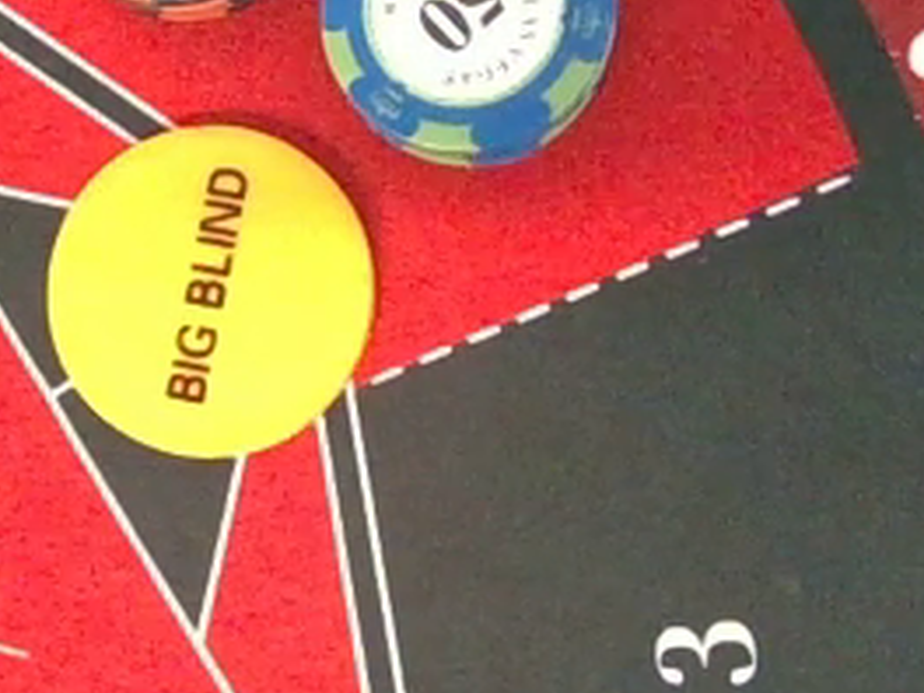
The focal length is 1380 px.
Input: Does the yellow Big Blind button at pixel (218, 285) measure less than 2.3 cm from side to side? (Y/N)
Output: N.
